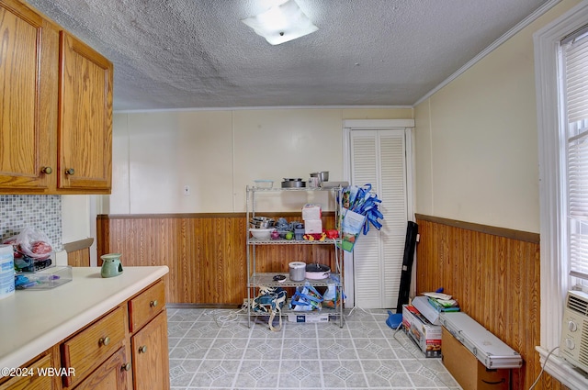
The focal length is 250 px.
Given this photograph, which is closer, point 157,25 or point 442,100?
point 157,25

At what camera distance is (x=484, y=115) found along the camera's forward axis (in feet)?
5.44

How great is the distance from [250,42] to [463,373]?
8.00ft

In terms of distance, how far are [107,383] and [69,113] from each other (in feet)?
3.84

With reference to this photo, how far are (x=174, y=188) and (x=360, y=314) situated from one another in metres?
2.37

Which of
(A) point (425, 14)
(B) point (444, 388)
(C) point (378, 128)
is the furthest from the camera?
(C) point (378, 128)

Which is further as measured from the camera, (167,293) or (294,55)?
(167,293)

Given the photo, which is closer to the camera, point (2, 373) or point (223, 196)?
point (2, 373)

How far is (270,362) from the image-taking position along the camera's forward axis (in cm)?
182

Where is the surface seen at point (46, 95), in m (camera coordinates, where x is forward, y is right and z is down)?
(1.06, -1.05, -0.42)

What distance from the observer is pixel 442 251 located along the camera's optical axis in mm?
2182

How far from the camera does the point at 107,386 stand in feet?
3.22

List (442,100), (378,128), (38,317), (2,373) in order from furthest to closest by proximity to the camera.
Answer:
(378,128)
(442,100)
(38,317)
(2,373)

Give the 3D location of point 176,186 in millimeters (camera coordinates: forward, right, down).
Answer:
(2709, -1275, -90)

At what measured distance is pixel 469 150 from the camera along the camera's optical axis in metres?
1.82

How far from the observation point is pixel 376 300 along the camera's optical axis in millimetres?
2664

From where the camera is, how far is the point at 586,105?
1123 millimetres

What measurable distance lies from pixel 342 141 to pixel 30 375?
258 cm

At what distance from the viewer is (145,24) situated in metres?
1.36

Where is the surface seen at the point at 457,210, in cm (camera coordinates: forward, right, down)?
(198, 130, 12)

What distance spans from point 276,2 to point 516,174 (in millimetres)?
1612

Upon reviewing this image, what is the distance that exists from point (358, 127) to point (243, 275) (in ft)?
6.61

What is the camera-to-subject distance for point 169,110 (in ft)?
8.85
